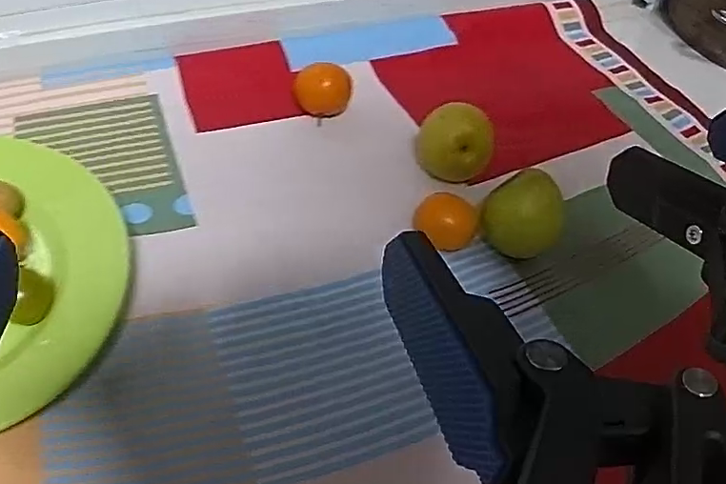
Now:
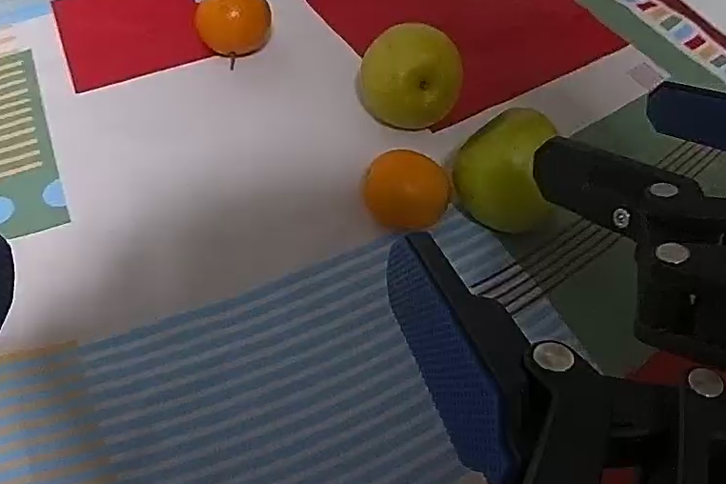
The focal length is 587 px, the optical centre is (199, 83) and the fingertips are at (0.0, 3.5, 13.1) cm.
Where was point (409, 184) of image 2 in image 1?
[448, 218]
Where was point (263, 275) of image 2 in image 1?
[338, 273]
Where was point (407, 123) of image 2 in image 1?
[449, 176]
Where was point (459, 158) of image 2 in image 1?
[486, 203]
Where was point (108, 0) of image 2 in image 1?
[222, 61]
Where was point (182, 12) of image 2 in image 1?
[281, 78]
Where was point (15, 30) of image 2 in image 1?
[145, 76]
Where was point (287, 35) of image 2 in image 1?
[361, 103]
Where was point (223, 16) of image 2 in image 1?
[318, 85]
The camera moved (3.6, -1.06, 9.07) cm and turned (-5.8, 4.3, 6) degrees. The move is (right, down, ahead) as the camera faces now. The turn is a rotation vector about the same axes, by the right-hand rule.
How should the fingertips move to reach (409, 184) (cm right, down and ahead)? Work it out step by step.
Match in image 1: (448, 218)
Lens distortion: too large to triangulate
Estimated depth ≈ 21.5 cm
Right of the camera ≈ 8.1 cm
Down from the camera ≈ 3.9 cm
Offset = (right, down, depth) − fingertips = (8.1, 3.9, 21.5) − (0.0, 3.5, 13.1) = (8.1, 0.4, 8.4) cm
Between the fingers? no
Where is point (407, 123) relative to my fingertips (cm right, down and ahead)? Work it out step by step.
Match in image 1: (449, 176)
Lens distortion: too large to triangulate
Estimated depth ≈ 26.0 cm
Right of the camera ≈ 9.6 cm
Down from the camera ≈ 1.8 cm
Offset = (right, down, depth) − fingertips = (9.6, 1.8, 26.0) − (0.0, 3.5, 13.1) = (9.6, -1.7, 12.9) cm
Between the fingers? no
